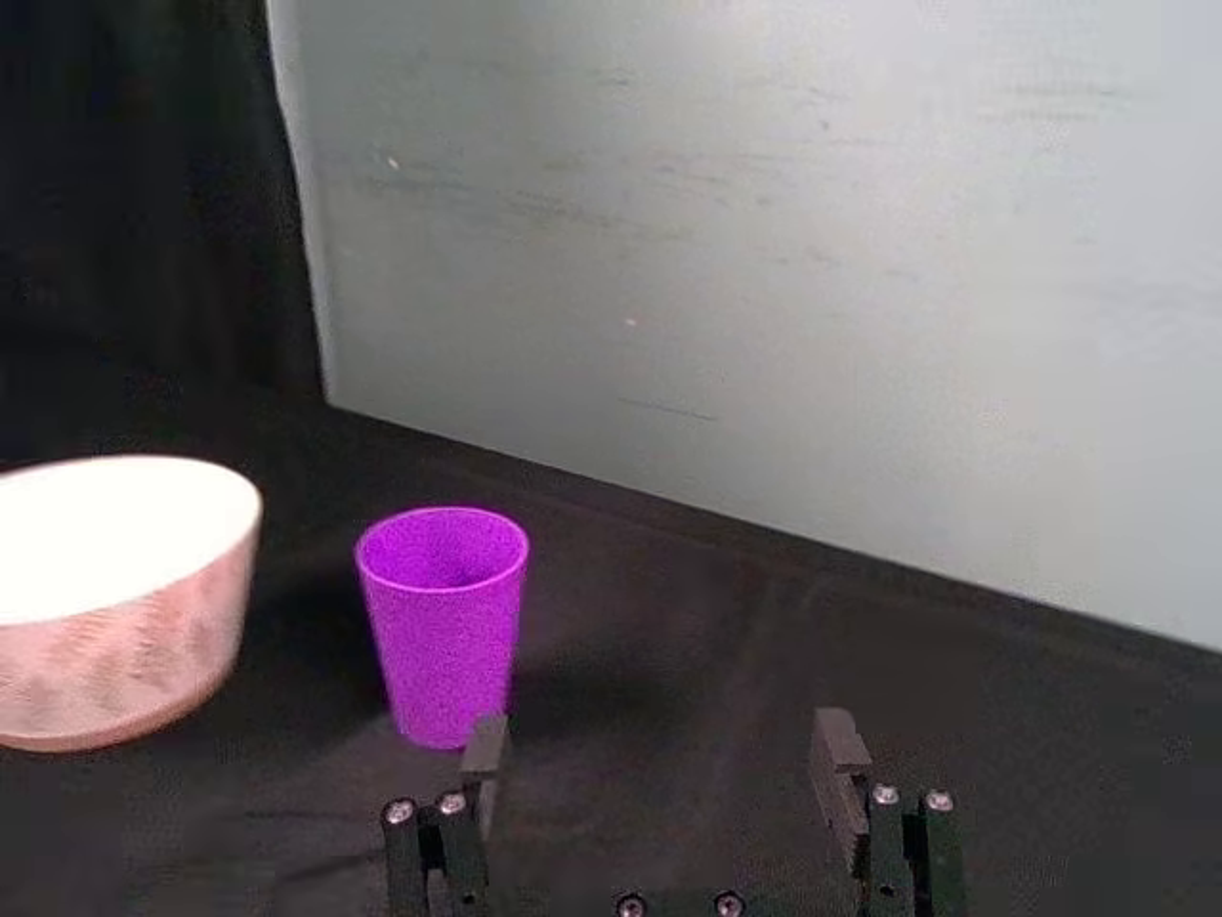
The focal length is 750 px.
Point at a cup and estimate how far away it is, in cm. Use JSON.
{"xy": [443, 568], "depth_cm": 33.0}
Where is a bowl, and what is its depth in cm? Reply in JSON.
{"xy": [125, 549], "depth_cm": 35.4}
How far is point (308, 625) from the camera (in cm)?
37.6
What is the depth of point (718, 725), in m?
0.341
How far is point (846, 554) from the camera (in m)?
0.469
